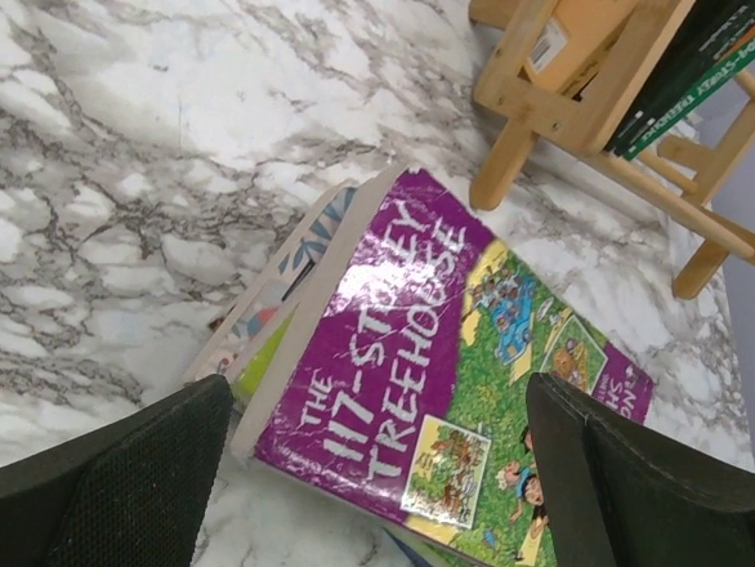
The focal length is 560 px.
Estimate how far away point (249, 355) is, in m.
0.22
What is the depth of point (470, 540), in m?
0.23
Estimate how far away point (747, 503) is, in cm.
6.5
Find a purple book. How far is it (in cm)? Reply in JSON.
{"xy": [434, 322], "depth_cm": 23.3}
